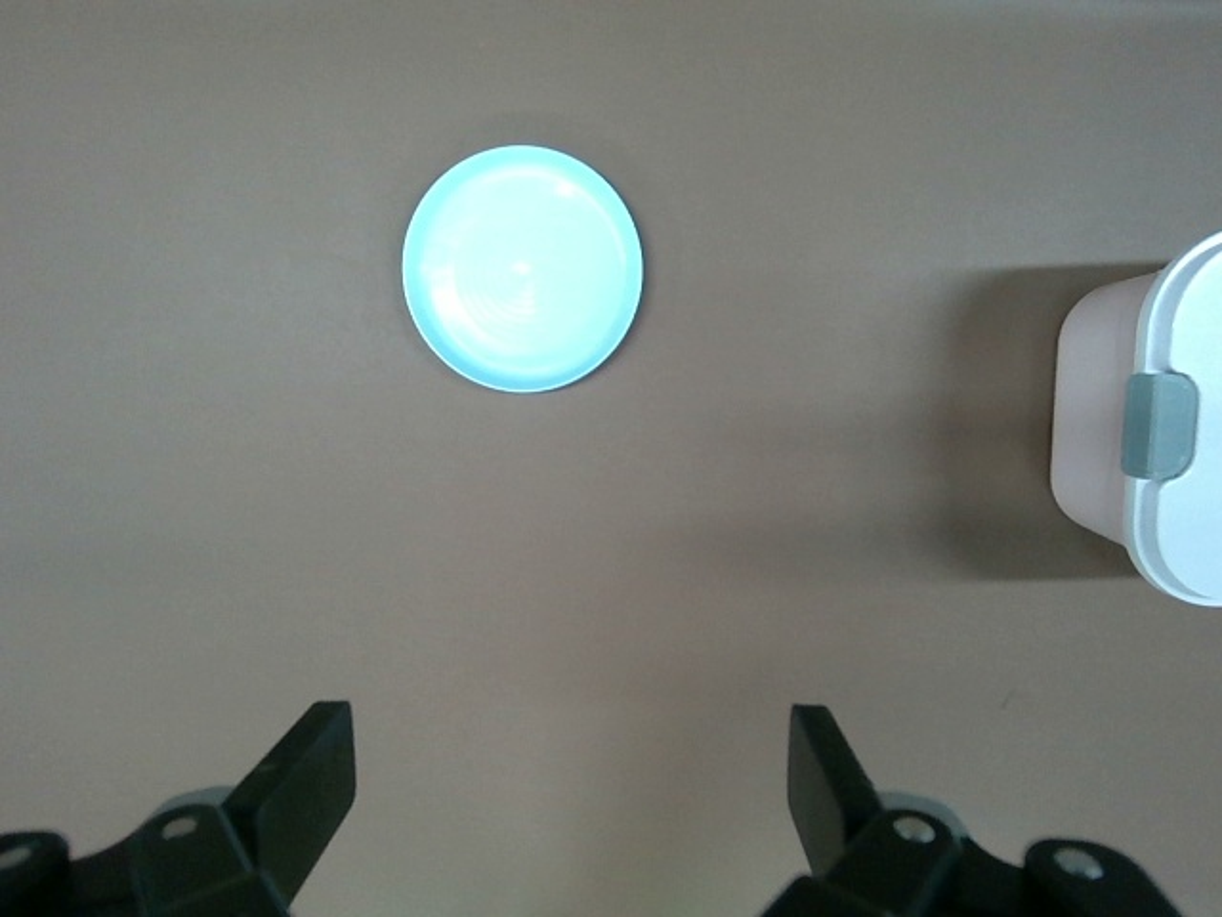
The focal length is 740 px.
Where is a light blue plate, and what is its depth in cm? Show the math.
Location: (524, 272)
Edges: (523, 146), (523, 390)
Span in the image = 390 - 146 = 244 px
Real span ≈ 18.6 cm
Depth = focal length · real span / span in the image = 740 · 18.6 / 244 = 56.4 cm
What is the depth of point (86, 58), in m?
0.567
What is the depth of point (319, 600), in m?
0.629
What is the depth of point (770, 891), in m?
0.668
